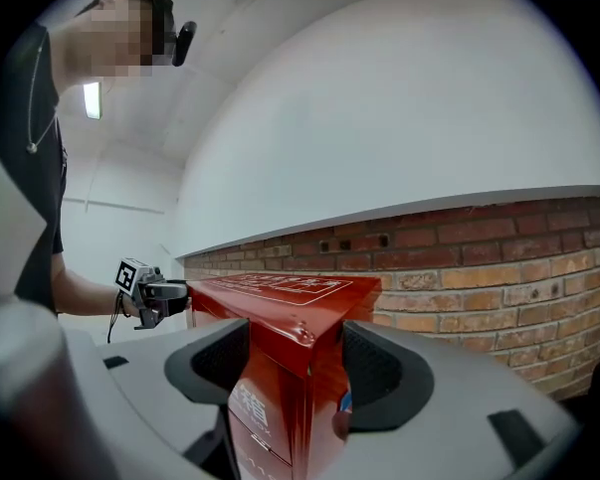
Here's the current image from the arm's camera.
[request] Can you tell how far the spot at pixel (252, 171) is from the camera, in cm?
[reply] Looks like 63.2 cm.
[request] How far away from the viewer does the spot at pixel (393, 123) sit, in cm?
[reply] Maybe 27.9 cm.
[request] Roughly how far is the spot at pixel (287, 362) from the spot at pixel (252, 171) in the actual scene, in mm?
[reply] 706 mm
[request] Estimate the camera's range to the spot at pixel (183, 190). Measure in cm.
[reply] Maybe 181.9 cm.
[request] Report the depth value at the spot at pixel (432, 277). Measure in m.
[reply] Around 0.311 m.
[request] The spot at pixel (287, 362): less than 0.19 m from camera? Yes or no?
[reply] Yes.
